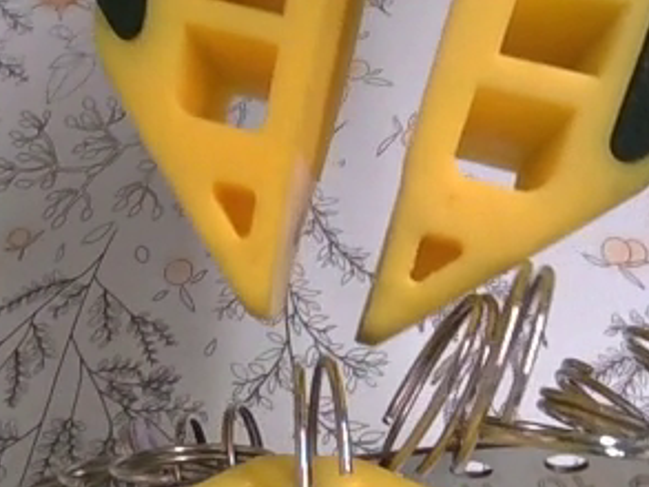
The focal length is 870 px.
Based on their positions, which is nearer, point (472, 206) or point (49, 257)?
point (472, 206)

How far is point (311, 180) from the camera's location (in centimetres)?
11.1

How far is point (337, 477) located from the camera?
0.09 m

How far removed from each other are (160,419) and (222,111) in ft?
0.50

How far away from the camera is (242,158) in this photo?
0.311 ft

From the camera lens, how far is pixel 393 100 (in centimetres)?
30.0

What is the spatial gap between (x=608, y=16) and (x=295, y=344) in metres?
0.18

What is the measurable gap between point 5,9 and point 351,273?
0.598ft

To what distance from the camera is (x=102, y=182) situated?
0.28 metres

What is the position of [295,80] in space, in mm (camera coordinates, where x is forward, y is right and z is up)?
(92, -3, 17)

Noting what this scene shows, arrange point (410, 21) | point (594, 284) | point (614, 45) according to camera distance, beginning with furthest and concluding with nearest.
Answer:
point (410, 21) → point (594, 284) → point (614, 45)

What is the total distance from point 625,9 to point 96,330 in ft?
0.66

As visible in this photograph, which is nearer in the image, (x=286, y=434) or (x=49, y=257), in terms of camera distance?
(x=286, y=434)

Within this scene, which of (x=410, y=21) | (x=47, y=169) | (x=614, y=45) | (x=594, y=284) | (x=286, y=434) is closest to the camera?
(x=614, y=45)

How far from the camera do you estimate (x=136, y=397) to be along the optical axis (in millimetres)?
245

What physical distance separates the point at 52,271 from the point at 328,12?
19.8cm

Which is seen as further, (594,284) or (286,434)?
(594,284)

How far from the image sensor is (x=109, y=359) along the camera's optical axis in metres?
0.25

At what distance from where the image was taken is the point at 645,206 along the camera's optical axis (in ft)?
0.90

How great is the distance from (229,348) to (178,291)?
2.6 cm

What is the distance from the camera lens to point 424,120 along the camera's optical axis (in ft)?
0.30

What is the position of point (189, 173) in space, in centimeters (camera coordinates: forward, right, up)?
(9.6, -1.5, 0.8)

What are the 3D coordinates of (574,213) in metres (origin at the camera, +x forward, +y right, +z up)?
(0.091, 0.026, 0.003)
